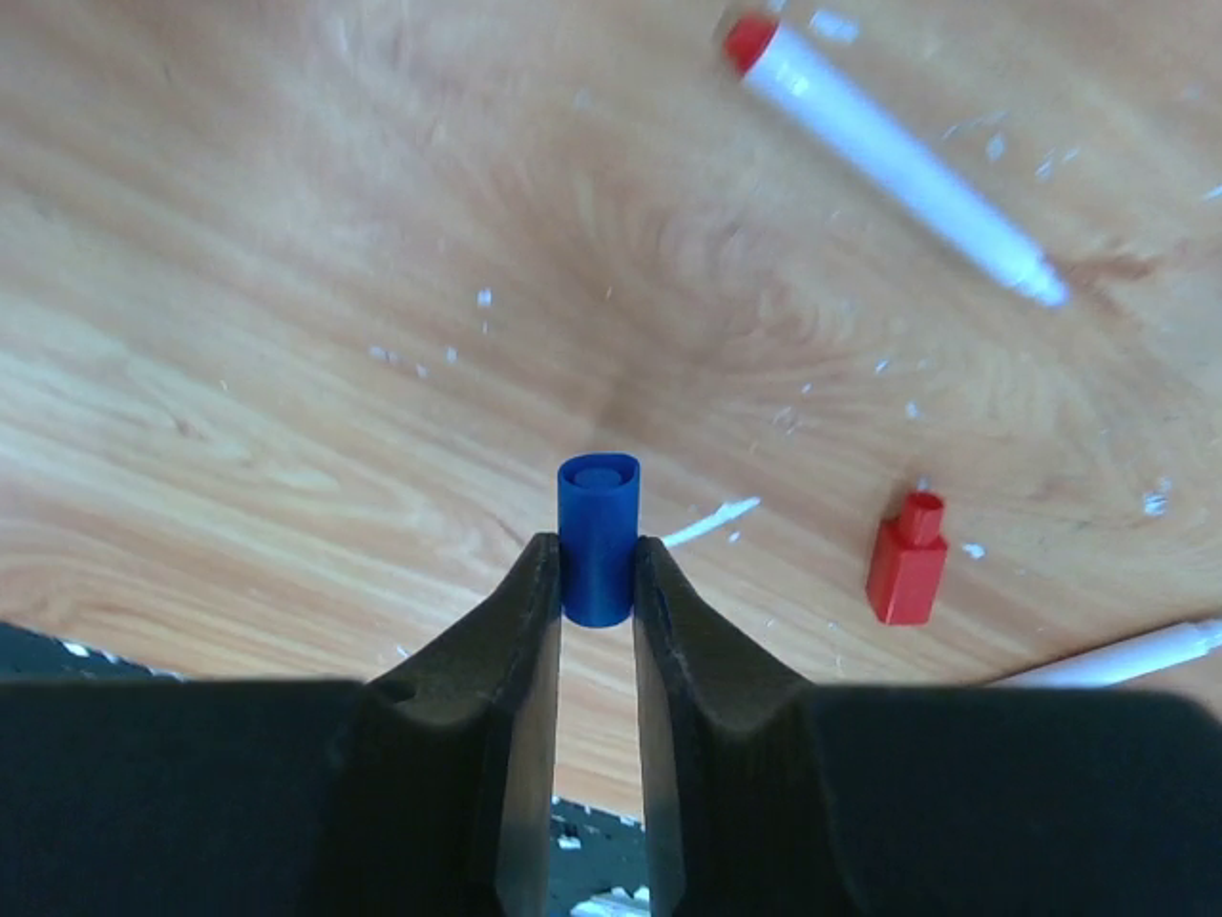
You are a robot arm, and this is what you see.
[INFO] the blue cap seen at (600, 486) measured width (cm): 1.4
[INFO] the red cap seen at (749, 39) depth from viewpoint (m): 0.119
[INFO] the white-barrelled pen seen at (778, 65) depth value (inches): 4.7
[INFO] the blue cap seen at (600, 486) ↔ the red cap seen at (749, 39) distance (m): 0.079
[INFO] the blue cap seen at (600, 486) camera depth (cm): 13.7
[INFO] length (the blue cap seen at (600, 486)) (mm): 34
